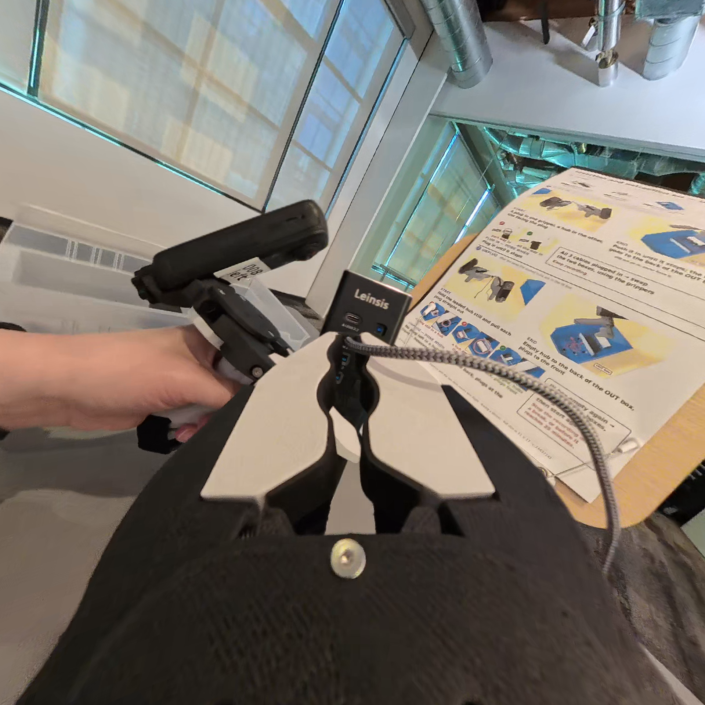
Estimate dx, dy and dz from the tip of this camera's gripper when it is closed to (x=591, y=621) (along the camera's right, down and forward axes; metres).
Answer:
(0.039, 0.049, -0.099)

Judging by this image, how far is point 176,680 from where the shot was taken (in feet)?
0.126

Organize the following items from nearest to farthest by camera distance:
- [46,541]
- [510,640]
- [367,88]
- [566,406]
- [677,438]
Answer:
1. [510,640]
2. [566,406]
3. [46,541]
4. [677,438]
5. [367,88]

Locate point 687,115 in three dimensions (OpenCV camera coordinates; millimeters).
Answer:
(2111, -1497, 1865)

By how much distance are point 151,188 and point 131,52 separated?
747mm

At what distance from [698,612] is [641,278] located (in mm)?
3095

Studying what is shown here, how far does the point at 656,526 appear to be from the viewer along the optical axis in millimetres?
2987

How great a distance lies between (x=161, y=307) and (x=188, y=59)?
2.708 metres

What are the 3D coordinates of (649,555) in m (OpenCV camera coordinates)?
(2.324, 1.591, 2.315)

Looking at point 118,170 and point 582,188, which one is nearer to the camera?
point 582,188

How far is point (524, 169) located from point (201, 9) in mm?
3571

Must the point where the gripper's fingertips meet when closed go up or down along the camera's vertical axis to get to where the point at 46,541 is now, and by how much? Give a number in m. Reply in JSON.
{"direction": "down", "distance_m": 0.123}

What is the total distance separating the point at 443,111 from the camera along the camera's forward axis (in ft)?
9.558

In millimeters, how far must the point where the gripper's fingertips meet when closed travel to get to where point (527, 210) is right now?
409

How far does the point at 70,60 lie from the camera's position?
1.696 meters

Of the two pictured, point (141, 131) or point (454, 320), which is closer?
point (454, 320)

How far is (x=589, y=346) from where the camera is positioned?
1.048ft

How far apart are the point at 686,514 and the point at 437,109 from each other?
5.182 meters

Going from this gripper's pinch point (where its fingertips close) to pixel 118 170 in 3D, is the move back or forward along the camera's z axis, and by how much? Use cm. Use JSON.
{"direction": "forward", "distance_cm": 190.1}

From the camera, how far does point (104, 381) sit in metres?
0.153

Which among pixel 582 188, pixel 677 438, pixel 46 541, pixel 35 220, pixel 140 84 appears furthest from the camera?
pixel 140 84

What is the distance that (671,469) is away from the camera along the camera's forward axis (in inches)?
10.38

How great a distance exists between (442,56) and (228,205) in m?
2.462

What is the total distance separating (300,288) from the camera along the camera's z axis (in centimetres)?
364.4

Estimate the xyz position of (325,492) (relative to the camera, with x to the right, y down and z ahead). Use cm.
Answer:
(-0.7, 3.5, 7.5)

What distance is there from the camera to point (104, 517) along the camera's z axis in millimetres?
207

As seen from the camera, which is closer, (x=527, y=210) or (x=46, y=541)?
(x=46, y=541)
